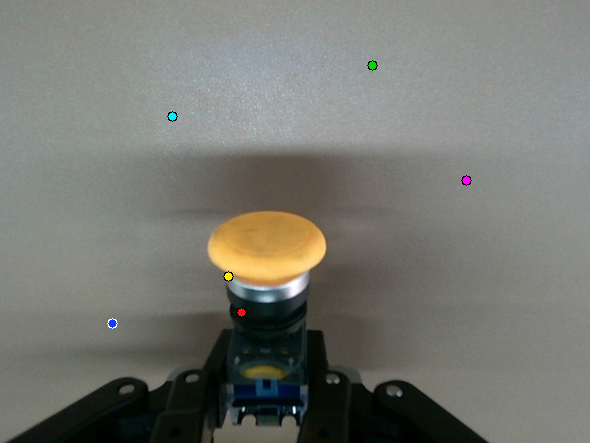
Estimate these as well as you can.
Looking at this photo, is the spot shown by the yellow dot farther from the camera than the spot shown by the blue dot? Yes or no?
No.
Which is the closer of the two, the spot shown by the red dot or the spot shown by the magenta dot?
Closer: the spot shown by the red dot
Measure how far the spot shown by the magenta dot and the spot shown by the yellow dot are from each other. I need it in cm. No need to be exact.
Approximately 11 centimetres.
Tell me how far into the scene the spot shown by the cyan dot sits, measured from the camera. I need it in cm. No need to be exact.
15 centimetres from the camera.
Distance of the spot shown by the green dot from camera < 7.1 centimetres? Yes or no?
No.
